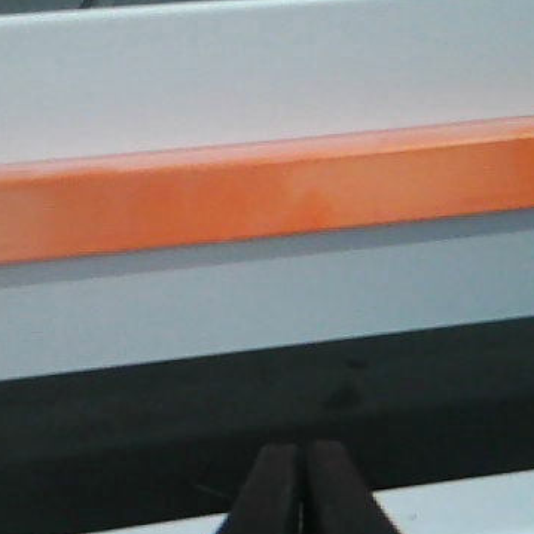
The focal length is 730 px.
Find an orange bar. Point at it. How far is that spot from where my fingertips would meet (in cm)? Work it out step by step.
Where the fingertips would meet: pixel (302, 493), depth: about 12.0 cm
Orange bar: pixel (289, 194), depth: about 19.6 cm
Ahead = object depth - fingertip depth = 19.6 - 12.0 = 7.6 cm
Right of the fingertips: about -0.3 cm
Down from the fingertips: about -6.1 cm
Straight-line distance = sqrt(ahead^2 + right^2 + down^2) = sqrt(7.6^2 + (-0.3)^2 + (-6.1)^2) = 9.7 cm
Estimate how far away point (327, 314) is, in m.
0.231
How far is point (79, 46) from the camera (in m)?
0.194
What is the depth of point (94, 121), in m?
0.202
